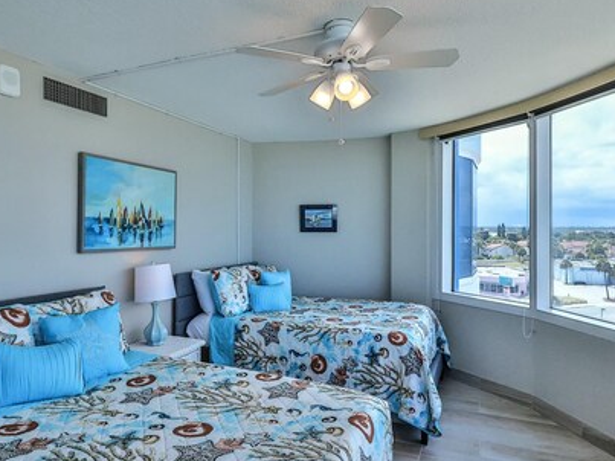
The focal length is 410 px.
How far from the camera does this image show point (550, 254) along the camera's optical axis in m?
3.57

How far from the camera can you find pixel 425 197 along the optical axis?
173 inches

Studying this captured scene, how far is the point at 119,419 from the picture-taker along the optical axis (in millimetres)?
1655

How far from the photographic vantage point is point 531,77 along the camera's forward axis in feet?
9.72

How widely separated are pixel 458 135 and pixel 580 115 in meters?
1.07

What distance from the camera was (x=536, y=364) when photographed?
358 cm

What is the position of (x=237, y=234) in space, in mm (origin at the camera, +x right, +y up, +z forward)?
(-836, -43, 4699)

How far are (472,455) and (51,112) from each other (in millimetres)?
3535

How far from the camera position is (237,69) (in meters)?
2.62

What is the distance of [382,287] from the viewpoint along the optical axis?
15.5 feet

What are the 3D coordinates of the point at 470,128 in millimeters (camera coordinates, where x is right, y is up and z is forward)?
(1508, 954, 3973)

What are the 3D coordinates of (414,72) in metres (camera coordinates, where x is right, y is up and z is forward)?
(0.69, 1.04, 2.75)

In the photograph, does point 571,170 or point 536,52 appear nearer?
point 536,52

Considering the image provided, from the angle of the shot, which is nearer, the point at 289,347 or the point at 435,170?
the point at 289,347

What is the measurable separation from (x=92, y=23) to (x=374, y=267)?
3.64 metres

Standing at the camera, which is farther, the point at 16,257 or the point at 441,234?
the point at 441,234

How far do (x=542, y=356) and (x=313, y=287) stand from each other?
2.35 m

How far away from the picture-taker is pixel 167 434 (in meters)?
1.54

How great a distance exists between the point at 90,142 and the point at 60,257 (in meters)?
0.83

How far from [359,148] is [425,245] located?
132cm

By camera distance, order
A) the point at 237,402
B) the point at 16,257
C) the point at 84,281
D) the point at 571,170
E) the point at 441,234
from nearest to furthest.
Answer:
1. the point at 237,402
2. the point at 16,257
3. the point at 84,281
4. the point at 571,170
5. the point at 441,234

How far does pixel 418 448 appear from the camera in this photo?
9.43 feet

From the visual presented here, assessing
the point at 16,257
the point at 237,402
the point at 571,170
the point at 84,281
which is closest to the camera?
the point at 237,402
